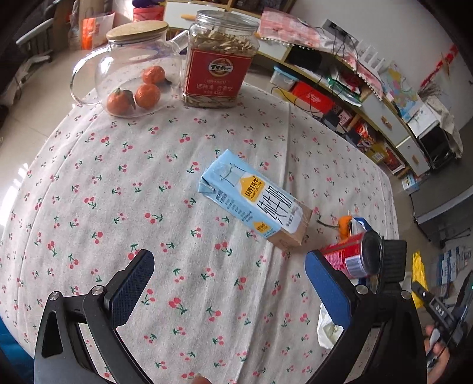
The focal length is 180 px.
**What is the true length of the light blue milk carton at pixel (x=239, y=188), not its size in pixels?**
Roughly 4.6 in.

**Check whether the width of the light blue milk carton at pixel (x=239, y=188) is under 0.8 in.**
no

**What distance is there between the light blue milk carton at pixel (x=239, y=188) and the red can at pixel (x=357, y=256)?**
The distance is about 5.4 in.

